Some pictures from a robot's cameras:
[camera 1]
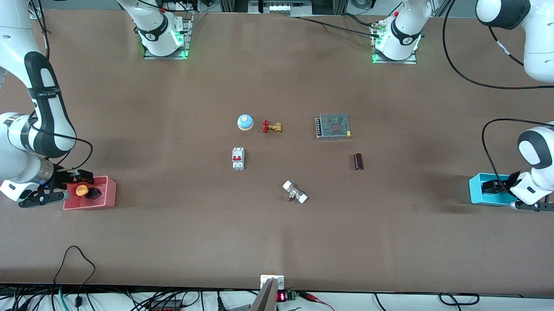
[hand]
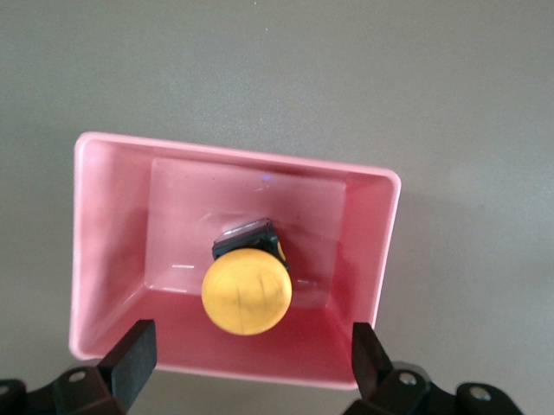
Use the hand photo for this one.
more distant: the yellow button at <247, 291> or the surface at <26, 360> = surface at <26, 360>
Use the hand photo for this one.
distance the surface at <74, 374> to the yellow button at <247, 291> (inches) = 2.6
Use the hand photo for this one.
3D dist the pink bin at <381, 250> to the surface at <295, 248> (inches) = 3.0
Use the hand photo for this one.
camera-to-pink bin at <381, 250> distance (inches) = 6.1
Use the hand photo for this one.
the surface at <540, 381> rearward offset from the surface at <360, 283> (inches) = 2.5
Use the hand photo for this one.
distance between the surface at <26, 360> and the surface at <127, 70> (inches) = 8.4
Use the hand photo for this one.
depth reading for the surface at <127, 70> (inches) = 8.1
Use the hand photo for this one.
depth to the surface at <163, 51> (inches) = 8.0
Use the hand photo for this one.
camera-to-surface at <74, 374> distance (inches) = 4.2
